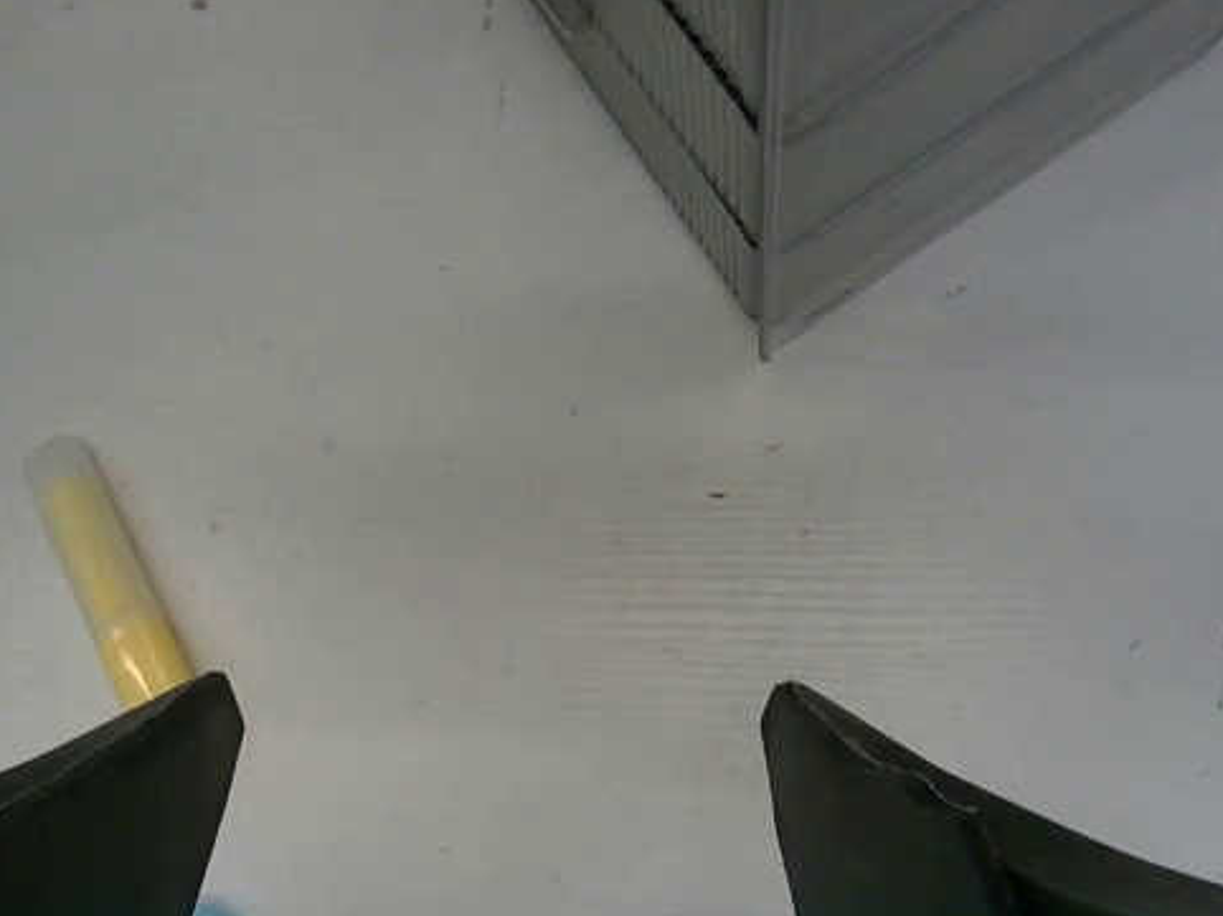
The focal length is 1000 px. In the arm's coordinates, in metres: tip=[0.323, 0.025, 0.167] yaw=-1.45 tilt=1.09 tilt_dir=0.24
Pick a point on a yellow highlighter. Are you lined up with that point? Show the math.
Yellow highlighter: pixel (102, 577)
Spot straight below the gripper: (631, 741)
Offset right in the image: about -0.170 m
Offset up in the image: about 0.052 m
Image right, in the arm's axes = (cos(yaw), sin(yaw)) = (cos(-1.45), sin(-1.45)) = (0.121, -0.993)
Image up, in the arm's axes = (-sin(yaw), cos(yaw)) = (0.993, 0.121)
Move = offset right * image right + offset up * image up = -0.170 * (0.121, -0.993) + 0.052 * (0.993, 0.121) = (0.031, 0.175) m
Goal = tip + move = (0.323, 0.025) + (0.031, 0.175) = (0.354, 0.200) m
Length of the move = sqrt(0.031^2 + 0.175^2) = 0.178 m
Lined up (within 0.02 m)? 0.178 >= 0.02, so no
